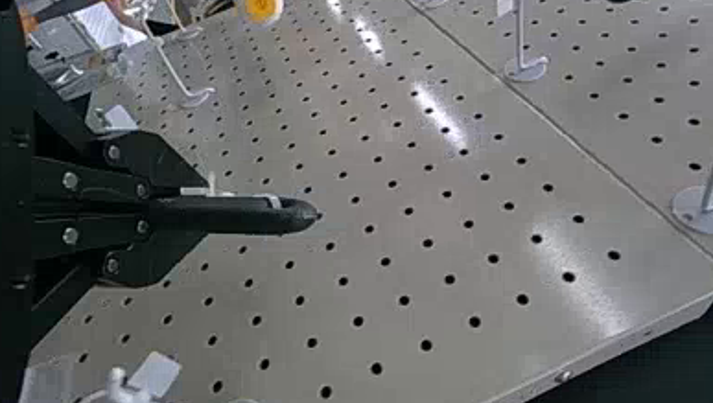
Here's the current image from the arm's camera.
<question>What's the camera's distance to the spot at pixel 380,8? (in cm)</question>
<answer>47.3</answer>
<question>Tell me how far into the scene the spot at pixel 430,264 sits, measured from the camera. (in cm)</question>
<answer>24.3</answer>
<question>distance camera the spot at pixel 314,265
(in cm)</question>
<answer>26.3</answer>
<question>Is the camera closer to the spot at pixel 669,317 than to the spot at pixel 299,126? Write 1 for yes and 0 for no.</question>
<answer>1</answer>
